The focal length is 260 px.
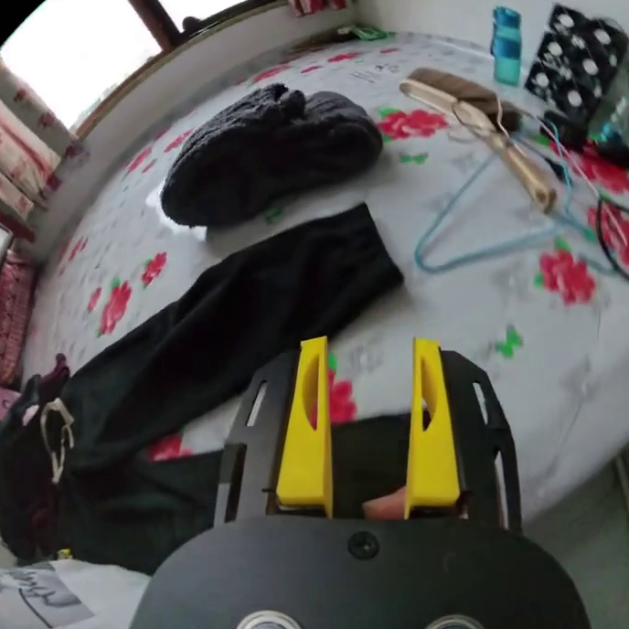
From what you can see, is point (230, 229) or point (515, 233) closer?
point (515, 233)

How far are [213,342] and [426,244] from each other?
1.119 ft

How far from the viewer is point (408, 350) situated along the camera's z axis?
0.29 metres

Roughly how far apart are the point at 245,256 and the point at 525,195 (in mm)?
468

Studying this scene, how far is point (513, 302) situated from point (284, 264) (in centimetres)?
32.0

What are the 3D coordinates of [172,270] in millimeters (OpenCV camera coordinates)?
(-311, -101, 521)

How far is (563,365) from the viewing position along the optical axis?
20.7 cm

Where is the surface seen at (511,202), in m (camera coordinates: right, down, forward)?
(0.302, -0.190, 0.312)

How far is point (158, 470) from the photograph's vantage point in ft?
1.10

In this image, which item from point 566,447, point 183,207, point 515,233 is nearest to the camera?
point 566,447

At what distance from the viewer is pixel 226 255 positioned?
464 mm

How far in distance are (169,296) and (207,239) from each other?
0.14m

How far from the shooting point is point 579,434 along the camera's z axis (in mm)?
169

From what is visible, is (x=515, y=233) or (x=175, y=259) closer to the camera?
(x=515, y=233)

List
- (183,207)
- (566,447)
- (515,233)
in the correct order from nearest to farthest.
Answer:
(566,447)
(515,233)
(183,207)

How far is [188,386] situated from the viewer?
0.38 meters

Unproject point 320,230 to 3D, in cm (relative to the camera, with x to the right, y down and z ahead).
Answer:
(0.7, -12.6, 38.0)

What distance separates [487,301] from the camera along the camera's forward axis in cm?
27.2

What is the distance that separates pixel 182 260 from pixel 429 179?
50.5 centimetres

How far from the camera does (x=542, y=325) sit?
0.768 feet

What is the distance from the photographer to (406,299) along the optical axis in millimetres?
312

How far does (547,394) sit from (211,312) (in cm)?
46.4
